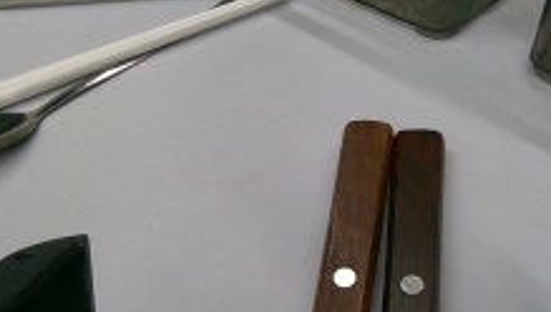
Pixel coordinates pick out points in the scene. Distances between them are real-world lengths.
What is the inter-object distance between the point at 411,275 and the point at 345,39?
0.412 feet

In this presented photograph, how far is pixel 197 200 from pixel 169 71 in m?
0.075

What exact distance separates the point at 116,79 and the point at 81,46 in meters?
0.035

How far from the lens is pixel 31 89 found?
0.233 m

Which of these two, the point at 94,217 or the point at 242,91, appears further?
the point at 242,91

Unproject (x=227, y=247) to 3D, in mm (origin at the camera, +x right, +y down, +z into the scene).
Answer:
(-14, 28, 163)

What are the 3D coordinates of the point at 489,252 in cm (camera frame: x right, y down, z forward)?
(6.1, 2.7, 15.1)

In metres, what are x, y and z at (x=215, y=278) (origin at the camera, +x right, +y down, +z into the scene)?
(-0.017, 0.035, 0.156)

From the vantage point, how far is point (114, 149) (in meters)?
0.201

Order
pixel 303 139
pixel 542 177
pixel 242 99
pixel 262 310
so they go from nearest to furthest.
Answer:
pixel 262 310
pixel 542 177
pixel 303 139
pixel 242 99

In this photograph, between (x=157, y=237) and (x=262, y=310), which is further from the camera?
(x=157, y=237)

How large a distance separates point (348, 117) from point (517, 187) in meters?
0.063

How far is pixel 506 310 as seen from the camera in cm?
13.7

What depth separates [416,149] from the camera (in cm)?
16.8

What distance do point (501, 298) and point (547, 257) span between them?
0.063 ft

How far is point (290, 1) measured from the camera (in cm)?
26.2

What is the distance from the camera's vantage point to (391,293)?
0.441 ft

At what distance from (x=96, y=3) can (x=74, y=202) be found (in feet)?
0.442

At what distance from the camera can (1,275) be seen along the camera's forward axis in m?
0.074

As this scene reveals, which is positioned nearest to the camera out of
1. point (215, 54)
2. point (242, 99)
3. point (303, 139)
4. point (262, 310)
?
point (262, 310)

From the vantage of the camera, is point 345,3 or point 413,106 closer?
point 413,106

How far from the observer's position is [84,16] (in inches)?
10.78

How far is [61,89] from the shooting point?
23.5 centimetres
